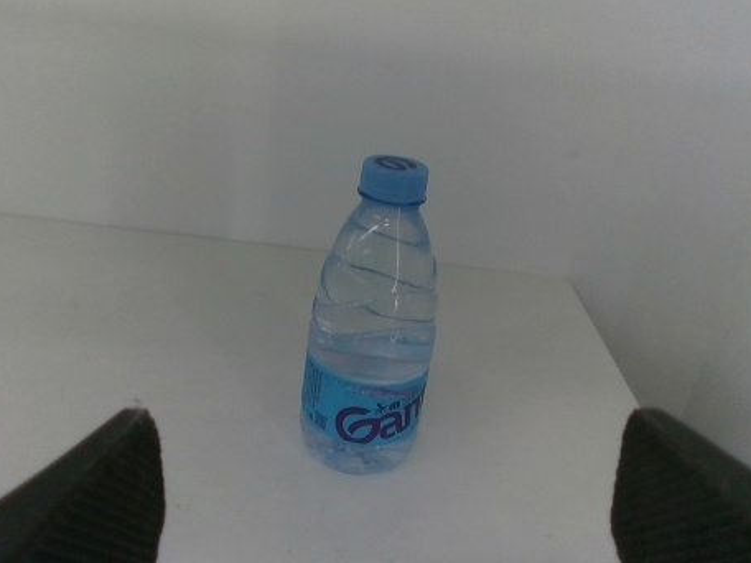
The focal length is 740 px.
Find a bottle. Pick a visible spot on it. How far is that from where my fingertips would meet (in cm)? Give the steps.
Where the fingertips would meet: pixel (385, 471), depth ≈ 11.9 cm
Bottle: pixel (371, 338), depth ≈ 35.6 cm
Ahead = object depth - fingertip depth = 35.6 - 11.9 = 23.7 cm
Right of the fingertips ≈ 0.8 cm
Down from the fingertips ≈ 0.0 cm
Straight-line distance = sqrt(ahead^2 + right^2 + down^2) = sqrt(23.7^2 + 0.8^2 + 0.0^2) = 23.7 cm
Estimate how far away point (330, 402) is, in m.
0.369
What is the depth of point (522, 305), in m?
0.611
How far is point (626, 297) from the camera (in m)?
0.664
